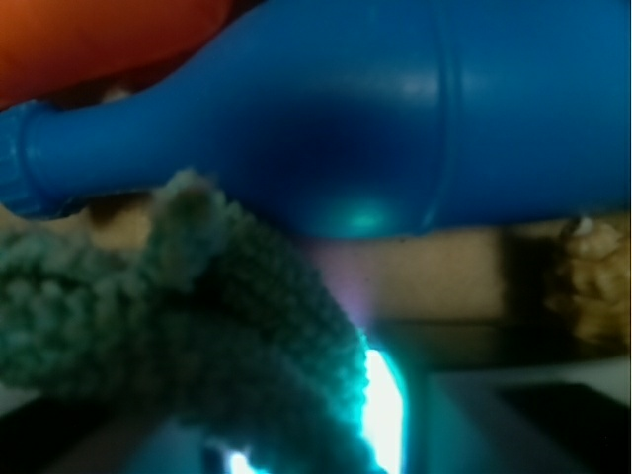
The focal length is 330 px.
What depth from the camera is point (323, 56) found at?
48 mm

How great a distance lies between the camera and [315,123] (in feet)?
0.165

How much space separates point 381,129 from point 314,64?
1.4cm

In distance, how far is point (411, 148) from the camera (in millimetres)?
50

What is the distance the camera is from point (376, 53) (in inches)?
1.84

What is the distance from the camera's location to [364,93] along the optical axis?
4.8 cm

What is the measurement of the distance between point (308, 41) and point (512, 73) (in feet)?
0.099

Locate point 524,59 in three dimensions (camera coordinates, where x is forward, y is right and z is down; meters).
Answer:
(0.044, 0.033, -0.026)

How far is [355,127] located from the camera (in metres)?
0.049

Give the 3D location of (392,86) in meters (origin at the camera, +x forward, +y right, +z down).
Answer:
(0.047, 0.014, -0.023)

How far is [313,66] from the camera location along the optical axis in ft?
0.158

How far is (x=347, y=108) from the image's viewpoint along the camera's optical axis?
49 mm

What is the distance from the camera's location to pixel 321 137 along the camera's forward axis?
0.166 ft

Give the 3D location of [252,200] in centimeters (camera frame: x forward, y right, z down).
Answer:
(5.4, -0.8, -0.7)
